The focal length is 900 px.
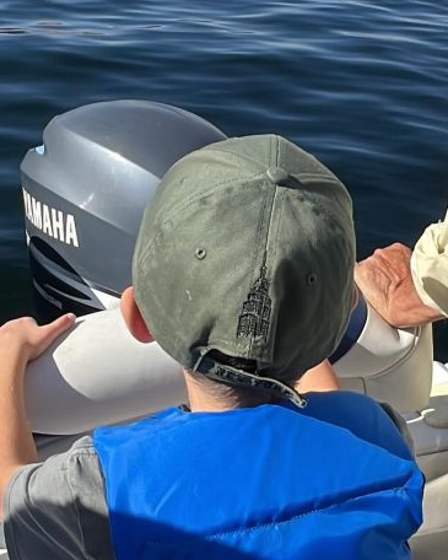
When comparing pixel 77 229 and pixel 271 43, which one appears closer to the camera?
pixel 77 229

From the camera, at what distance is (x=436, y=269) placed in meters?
1.37

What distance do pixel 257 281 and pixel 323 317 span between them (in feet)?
0.34

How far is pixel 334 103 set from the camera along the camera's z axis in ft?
18.3

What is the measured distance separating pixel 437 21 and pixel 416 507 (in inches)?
292

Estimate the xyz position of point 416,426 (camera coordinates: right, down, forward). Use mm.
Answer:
(429, 324, 2036)

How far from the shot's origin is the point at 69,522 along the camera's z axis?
1033 millimetres

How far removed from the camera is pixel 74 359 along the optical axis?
4.90 feet

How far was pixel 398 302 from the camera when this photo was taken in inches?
65.6

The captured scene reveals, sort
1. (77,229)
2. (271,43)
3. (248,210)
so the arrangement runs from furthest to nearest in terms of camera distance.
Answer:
(271,43) → (77,229) → (248,210)

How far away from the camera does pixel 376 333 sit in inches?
70.7

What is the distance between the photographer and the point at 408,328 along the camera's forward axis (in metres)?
1.81

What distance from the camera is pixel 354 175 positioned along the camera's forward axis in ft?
15.4

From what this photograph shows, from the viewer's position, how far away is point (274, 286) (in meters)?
0.96

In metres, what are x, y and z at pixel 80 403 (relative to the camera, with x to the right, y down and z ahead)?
(-0.24, 0.20, 1.49)

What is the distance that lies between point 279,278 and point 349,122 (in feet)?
14.8

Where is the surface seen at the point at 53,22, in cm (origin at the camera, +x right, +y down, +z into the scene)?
(-133, -201, 691)

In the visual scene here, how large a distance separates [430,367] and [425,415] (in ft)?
0.41

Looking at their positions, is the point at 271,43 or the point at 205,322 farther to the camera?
the point at 271,43

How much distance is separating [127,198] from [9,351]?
3.10 ft

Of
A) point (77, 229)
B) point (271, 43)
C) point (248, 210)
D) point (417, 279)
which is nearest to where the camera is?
point (248, 210)

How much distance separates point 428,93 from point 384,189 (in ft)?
5.32

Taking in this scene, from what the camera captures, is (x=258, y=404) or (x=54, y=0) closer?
(x=258, y=404)
